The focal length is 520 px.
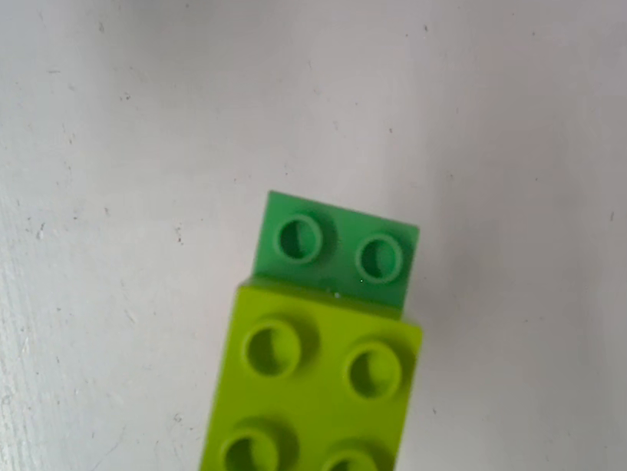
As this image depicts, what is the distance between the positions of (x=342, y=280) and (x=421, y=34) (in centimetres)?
18.0

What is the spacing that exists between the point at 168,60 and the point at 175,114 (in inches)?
0.89

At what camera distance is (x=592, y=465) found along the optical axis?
10.12 inches

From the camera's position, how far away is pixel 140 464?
237 millimetres

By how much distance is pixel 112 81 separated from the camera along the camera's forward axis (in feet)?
0.76

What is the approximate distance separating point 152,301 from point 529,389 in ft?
0.61

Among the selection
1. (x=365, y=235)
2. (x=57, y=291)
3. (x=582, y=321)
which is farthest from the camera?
(x=582, y=321)

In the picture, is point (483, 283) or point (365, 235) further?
point (483, 283)

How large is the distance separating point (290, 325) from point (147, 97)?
177mm

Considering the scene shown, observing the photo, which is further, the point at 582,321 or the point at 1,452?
the point at 582,321

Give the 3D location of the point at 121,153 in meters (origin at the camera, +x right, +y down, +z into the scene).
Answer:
(-0.084, -0.034, 0.232)

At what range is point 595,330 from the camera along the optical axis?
0.837ft

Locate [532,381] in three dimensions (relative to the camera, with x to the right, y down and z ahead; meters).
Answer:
(0.109, 0.067, 0.253)

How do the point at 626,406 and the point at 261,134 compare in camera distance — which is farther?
the point at 626,406

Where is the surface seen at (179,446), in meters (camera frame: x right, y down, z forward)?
(-0.060, 0.089, 0.239)

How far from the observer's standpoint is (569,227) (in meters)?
0.25

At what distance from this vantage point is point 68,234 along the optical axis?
0.23 meters

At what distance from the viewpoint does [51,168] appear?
0.754ft

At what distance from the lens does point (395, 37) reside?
24.1 cm

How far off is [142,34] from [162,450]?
0.17m

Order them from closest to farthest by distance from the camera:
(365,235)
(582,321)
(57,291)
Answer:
(365,235) < (57,291) < (582,321)

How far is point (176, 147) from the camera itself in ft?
0.77

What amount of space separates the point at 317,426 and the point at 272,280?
0.03 metres
